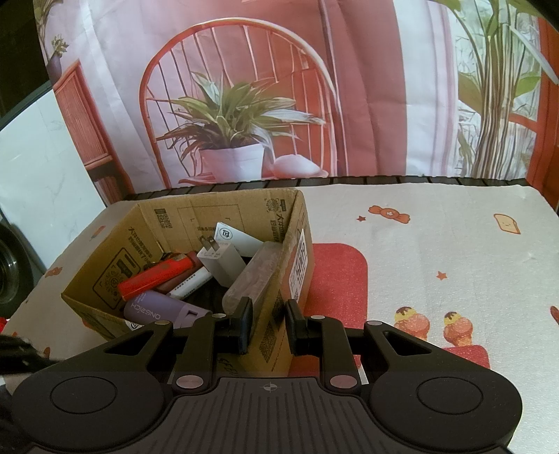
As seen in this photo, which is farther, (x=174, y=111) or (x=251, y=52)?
(x=174, y=111)

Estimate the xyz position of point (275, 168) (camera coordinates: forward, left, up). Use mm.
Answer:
(493, -18, 147)

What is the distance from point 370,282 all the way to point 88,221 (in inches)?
53.24

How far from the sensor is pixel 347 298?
25.3cm

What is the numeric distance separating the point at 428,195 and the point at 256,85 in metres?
0.33

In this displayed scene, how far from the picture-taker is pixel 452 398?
4.2 cm

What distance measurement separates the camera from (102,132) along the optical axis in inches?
21.16

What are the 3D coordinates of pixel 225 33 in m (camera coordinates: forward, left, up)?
(0.326, 0.066, 0.349)

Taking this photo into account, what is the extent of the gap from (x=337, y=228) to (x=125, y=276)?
0.27m

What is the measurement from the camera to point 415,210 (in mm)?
331

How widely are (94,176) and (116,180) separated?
109 mm

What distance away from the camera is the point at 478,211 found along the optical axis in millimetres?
292

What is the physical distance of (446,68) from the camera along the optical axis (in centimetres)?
26.0

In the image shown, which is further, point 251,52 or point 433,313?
point 251,52

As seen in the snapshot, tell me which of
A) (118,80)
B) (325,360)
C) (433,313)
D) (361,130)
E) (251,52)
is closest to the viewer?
(325,360)

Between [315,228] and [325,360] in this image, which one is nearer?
[325,360]

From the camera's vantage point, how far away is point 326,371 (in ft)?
0.21

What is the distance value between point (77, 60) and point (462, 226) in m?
0.85

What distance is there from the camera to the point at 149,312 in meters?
0.23

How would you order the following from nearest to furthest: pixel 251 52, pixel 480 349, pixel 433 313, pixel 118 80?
pixel 480 349 < pixel 433 313 < pixel 251 52 < pixel 118 80

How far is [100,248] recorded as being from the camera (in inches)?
9.61

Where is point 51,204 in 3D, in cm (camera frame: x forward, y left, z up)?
(99.1, 108.9, 20.2)

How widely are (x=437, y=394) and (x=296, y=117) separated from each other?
445 millimetres
